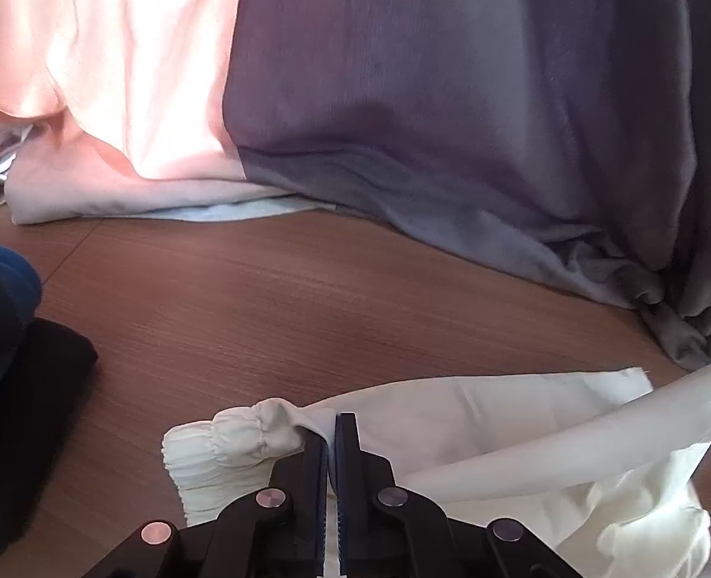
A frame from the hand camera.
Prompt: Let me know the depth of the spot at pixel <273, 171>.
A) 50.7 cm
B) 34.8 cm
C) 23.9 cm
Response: B)

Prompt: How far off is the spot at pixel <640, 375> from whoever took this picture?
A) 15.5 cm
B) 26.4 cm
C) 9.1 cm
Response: B)

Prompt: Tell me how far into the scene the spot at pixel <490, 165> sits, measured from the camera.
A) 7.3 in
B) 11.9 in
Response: B)

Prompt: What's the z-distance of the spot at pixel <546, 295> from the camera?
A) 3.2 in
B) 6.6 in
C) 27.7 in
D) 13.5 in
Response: D)

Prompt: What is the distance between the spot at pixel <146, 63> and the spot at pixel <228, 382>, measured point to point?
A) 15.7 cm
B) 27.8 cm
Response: B)

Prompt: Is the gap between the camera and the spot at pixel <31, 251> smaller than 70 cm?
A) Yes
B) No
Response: A)

